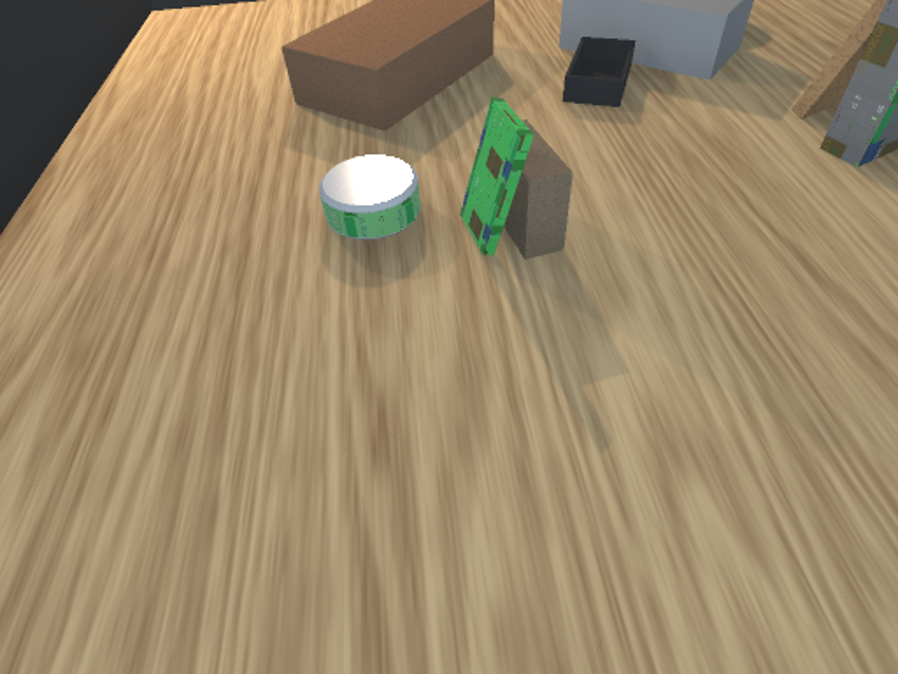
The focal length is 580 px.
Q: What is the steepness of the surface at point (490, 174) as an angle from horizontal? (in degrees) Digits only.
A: 73
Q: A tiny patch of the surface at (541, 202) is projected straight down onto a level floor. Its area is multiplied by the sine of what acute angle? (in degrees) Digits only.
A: 0
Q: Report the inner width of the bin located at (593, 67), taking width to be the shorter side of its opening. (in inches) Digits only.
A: 2
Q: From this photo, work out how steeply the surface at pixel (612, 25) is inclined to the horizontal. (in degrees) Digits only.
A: 90
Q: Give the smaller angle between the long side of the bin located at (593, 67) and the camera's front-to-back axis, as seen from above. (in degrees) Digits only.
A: 21
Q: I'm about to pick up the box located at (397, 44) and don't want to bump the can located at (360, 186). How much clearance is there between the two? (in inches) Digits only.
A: 4
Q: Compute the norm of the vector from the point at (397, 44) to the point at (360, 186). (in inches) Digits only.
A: 9
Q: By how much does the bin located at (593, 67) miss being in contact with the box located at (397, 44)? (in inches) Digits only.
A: 4
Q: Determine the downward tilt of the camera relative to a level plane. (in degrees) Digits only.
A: 47
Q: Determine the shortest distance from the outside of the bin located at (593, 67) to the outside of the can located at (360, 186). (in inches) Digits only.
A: 9
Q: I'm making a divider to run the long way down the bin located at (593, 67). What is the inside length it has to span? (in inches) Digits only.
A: 4
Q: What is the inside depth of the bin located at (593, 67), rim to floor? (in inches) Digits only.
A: 1
